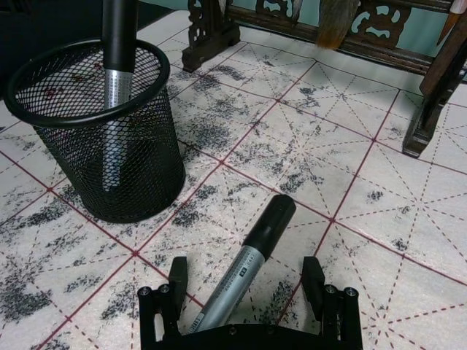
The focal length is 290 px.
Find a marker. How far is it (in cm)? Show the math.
Position in the image: (261, 240)
Endpoints: (234, 261), (255, 274)
Size in pixels = √((255 - 234)² + (274 - 261)²) = 25 px
Actual size ≈ 1.5 cm
Distance from the camera = focal length · actual size / size in pixels = 290 · 1.5 / 25 = 17.4 cm
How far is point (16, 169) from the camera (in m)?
0.242
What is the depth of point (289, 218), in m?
0.198
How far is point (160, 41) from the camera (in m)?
0.388
